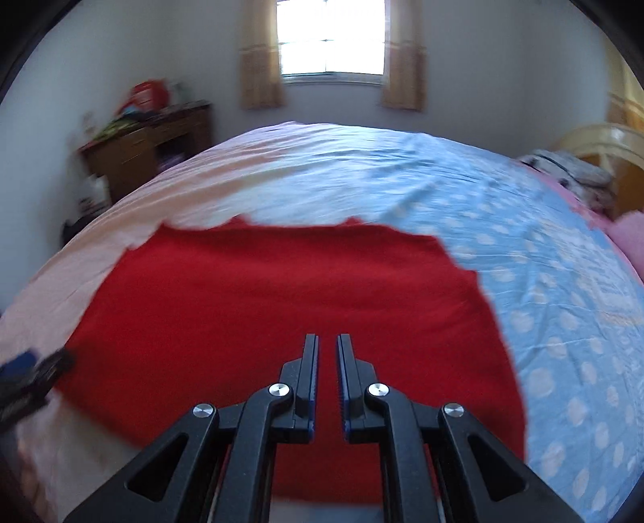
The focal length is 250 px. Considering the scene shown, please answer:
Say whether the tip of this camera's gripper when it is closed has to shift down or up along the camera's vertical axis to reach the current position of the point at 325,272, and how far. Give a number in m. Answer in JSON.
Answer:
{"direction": "up", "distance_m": 0.040}

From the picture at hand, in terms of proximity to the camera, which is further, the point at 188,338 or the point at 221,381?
the point at 188,338

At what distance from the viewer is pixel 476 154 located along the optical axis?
0.816 meters

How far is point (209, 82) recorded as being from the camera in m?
1.578

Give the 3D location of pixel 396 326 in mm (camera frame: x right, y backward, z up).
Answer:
(51, -171, -36)

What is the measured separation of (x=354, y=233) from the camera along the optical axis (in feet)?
0.882

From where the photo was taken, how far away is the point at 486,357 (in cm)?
13.6

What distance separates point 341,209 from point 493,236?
233mm

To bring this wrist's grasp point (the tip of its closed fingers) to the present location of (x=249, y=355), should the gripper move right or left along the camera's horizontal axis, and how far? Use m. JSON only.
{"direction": "left", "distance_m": 0.052}

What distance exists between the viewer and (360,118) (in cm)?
171.8

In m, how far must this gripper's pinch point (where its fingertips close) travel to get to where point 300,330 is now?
0.047

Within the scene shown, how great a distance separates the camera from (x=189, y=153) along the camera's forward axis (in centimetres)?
174.0

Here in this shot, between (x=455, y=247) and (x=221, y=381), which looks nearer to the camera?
(x=221, y=381)

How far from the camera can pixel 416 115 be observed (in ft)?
5.162

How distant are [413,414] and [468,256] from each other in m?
0.263

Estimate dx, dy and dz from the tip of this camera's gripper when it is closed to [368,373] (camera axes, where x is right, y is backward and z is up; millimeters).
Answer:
(15, 41, 0)

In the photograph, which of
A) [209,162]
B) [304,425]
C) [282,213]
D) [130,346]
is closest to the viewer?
[304,425]

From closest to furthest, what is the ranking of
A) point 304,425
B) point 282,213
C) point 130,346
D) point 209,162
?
point 304,425
point 130,346
point 282,213
point 209,162

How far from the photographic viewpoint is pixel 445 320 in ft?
0.557

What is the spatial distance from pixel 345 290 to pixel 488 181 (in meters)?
0.584

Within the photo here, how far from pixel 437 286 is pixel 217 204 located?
1.133 feet

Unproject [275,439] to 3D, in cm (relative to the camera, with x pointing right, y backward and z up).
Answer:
(-1.5, -6.3, -4.9)

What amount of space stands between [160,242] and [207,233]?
70mm

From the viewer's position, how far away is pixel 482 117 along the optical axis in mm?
1407

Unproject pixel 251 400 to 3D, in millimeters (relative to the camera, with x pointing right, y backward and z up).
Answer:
(-23, -69, -39)

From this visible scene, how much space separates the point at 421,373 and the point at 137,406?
192 millimetres
